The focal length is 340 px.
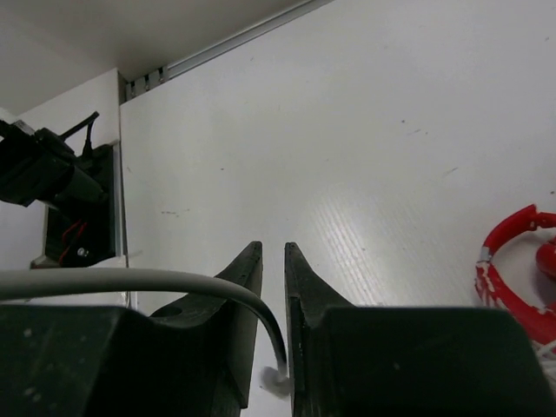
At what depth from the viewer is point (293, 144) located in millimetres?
428

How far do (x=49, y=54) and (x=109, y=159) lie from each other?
0.251 meters

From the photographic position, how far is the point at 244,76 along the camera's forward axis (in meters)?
0.521

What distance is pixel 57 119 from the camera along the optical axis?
0.601 metres

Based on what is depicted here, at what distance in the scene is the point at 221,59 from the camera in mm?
558

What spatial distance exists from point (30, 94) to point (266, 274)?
0.594 m

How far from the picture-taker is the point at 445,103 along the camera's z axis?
393mm

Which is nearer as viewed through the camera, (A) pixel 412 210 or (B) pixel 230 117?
(A) pixel 412 210

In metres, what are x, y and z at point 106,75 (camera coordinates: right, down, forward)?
(-0.332, -0.242, 0.624)

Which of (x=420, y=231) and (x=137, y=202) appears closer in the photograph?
(x=420, y=231)

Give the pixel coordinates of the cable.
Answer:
[175,280]

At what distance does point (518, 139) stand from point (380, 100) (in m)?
0.155

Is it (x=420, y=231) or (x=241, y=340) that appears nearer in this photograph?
(x=241, y=340)

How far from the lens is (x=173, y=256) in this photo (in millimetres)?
399

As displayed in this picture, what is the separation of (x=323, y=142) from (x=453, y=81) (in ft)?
0.563

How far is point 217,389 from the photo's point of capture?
0.217ft

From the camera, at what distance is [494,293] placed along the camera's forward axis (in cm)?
23.7

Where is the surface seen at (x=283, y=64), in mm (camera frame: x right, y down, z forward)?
(-3, -211, 508)
